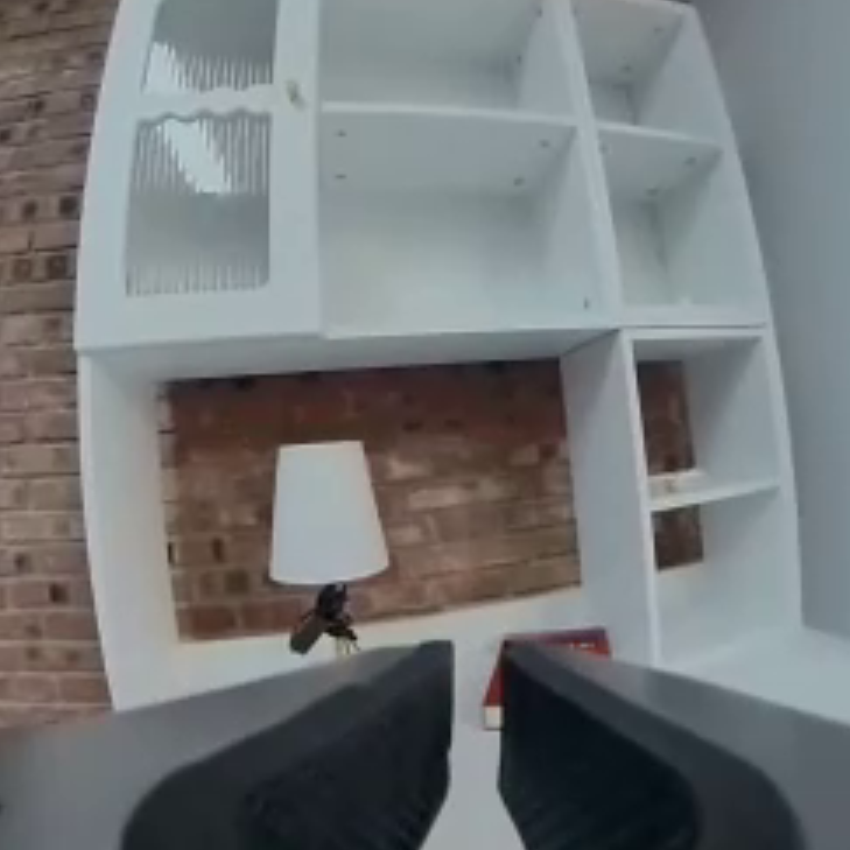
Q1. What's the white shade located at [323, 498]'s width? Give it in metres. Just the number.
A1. 0.132

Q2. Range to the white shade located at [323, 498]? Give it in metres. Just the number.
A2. 0.649

